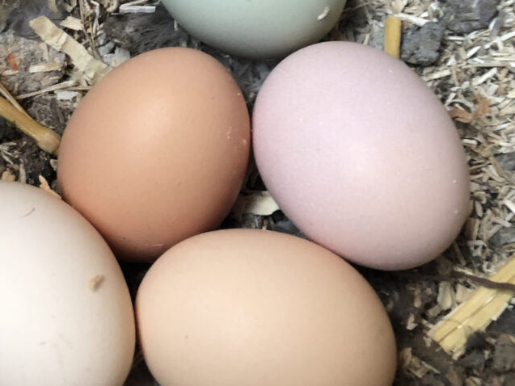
1. Along the viewing direction, how far away is the white egg seen at (16, 301)? (Unit: millimeters)
198
2. Along the viewing direction, how far away is the pink egg seen at (361, 156)? (Unit: millimeters)
211
3. Along the viewing direction, how far away is pixel (449, 86)? (Unit: millimeters)
248
4. Along the viewing direction, how far away is pixel (76, 312)? (Unit: millimeters)
201
5. Along the viewing direction, how far away is pixel (132, 123)? (Unit: millimeters)
218
6. Along the viewing direction, how far away is pixel (48, 141)? (Unit: millimeters)
244
7. distance the white egg seen at (16, 301) and the pink egg seen at (361, 156)
(Unit: millimeters)
78
